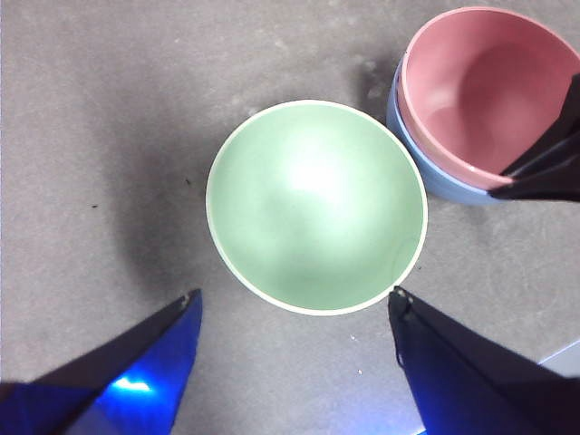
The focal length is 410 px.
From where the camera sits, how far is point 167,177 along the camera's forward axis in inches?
13.54

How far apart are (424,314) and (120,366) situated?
0.062m

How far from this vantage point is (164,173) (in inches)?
13.57

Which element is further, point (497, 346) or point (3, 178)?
point (3, 178)

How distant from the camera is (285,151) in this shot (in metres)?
0.328

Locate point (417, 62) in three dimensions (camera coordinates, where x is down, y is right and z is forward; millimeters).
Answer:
(-122, 95, 325)

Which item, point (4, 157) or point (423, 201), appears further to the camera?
point (4, 157)

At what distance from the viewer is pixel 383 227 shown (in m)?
0.313

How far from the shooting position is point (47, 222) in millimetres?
322

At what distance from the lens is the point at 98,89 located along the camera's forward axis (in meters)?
0.357

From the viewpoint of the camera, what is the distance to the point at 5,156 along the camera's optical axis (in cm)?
33.1

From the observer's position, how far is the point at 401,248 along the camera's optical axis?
28.8cm

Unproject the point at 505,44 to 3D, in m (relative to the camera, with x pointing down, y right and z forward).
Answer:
(-0.138, 0.166, 0.330)

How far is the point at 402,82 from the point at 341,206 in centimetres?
10.8

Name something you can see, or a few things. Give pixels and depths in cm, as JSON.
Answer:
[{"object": "blue bowl", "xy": [436, 181], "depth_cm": 30.2}]

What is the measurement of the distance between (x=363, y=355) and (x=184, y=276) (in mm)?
258

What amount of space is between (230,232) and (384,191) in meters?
0.120

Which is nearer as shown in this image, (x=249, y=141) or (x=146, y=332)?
(x=146, y=332)
